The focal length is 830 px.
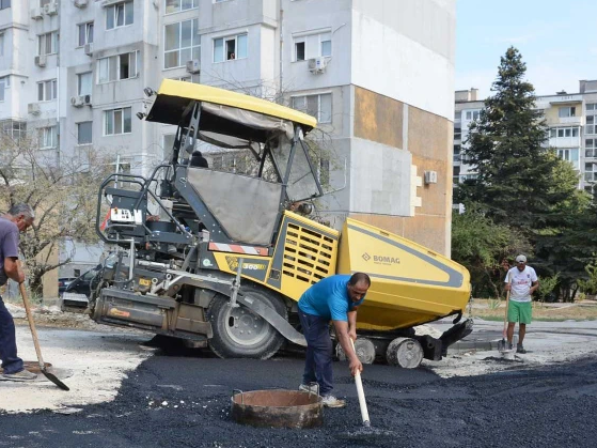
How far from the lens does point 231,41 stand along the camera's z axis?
30933 mm

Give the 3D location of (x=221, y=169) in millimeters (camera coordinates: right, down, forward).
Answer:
(-887, -628, 9600)

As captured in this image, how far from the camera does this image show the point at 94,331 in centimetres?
1223

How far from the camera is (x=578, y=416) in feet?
22.8

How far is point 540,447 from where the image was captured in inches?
231

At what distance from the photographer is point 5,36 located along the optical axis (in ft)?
134

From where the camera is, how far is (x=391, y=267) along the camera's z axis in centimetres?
953

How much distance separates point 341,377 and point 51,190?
1094 cm

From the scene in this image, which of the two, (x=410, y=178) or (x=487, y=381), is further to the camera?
(x=410, y=178)

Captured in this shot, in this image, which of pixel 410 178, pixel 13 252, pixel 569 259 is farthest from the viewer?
pixel 569 259

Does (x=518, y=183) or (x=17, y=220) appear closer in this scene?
(x=17, y=220)

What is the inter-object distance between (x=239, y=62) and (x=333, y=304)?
24.6m

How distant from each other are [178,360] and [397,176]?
22833 millimetres

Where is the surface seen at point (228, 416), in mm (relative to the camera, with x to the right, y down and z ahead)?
(-538, 1466, 6351)

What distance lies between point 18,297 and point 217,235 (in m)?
10.6

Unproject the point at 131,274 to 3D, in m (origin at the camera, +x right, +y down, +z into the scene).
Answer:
(-1.85, 0.56, 9.23)

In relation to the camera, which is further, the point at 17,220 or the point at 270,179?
the point at 270,179

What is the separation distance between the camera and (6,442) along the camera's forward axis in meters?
5.22

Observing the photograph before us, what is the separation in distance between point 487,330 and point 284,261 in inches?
333

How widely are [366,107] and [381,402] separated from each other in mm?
22752

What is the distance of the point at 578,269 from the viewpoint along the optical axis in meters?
38.7

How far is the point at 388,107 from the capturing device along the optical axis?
30381 mm

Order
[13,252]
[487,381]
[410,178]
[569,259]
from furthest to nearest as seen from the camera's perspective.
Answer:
[569,259], [410,178], [487,381], [13,252]
